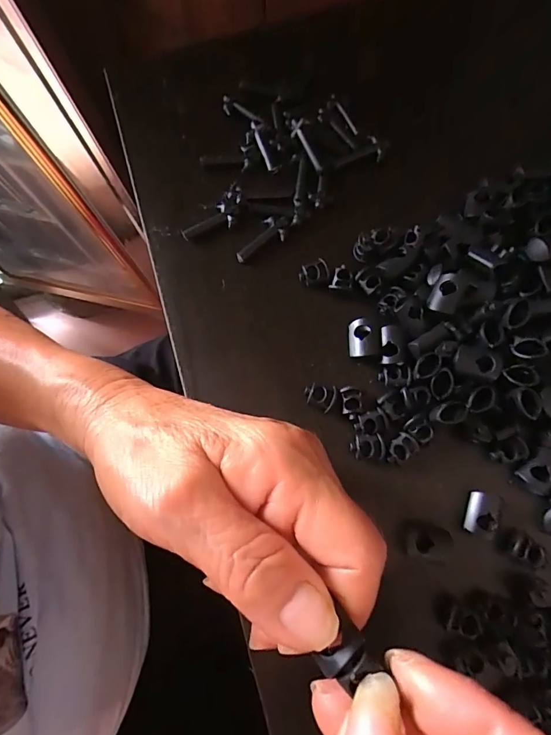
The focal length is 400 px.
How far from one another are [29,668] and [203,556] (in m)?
0.20

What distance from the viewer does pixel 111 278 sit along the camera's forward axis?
2.513 feet

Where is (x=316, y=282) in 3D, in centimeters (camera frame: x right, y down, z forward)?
(2.2, -4.5, 21.4)

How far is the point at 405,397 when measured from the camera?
0.20 metres

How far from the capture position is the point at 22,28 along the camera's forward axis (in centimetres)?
30.7

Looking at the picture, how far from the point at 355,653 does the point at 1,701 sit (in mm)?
212

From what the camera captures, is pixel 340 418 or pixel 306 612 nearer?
pixel 306 612

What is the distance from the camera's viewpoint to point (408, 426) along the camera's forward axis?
0.623 feet

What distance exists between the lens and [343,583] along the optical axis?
0.390 ft

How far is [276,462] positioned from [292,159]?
0.629 ft

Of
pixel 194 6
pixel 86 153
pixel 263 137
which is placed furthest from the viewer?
pixel 86 153

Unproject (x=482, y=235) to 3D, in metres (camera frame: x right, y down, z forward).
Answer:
(0.109, -0.070, 0.212)

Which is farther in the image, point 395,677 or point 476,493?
point 476,493

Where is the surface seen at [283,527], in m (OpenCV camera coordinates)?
(0.002, 0.049, 0.123)

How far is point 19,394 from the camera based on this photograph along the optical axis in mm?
178

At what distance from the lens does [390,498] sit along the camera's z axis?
0.638 ft

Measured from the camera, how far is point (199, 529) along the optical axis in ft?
0.37

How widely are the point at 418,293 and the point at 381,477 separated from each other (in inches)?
3.72

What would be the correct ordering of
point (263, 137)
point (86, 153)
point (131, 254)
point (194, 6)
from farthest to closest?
point (131, 254) > point (86, 153) > point (194, 6) > point (263, 137)

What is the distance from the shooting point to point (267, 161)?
240 mm

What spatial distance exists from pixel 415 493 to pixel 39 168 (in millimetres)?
549

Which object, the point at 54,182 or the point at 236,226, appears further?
the point at 54,182

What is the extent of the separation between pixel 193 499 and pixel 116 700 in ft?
0.83
